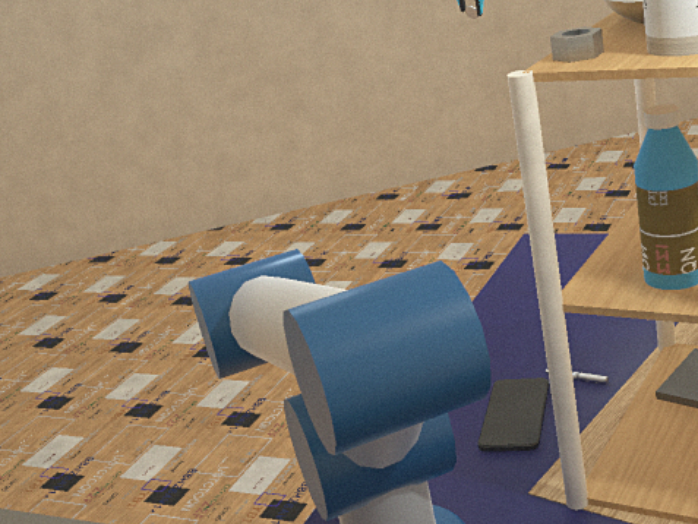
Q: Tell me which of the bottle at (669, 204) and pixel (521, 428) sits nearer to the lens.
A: The bottle at (669, 204)
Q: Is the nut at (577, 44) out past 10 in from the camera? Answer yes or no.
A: Yes
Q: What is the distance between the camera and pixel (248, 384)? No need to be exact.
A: Around 107 in
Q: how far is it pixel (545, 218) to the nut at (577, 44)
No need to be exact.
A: Around 6 in
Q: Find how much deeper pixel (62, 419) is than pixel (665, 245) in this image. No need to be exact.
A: Around 75 in
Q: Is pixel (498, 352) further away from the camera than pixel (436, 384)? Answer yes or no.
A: Yes
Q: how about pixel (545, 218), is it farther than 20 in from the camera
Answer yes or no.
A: Yes
